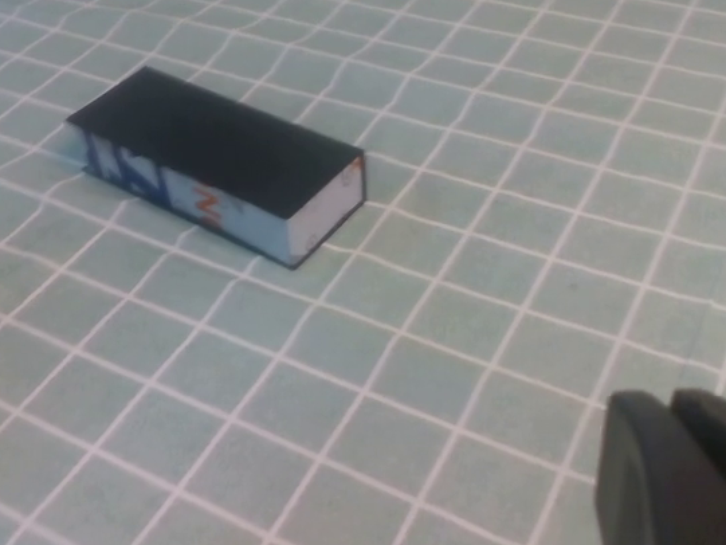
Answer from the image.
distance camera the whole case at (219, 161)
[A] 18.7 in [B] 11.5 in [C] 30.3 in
A
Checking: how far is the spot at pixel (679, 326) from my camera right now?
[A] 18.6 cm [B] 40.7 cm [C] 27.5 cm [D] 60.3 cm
B
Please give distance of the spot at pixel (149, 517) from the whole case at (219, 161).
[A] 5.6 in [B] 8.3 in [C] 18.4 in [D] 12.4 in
B
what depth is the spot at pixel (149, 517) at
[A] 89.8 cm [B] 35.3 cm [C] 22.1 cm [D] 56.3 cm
B
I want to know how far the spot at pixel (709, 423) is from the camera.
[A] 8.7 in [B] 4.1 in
B
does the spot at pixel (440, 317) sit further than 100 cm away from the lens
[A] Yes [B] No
B
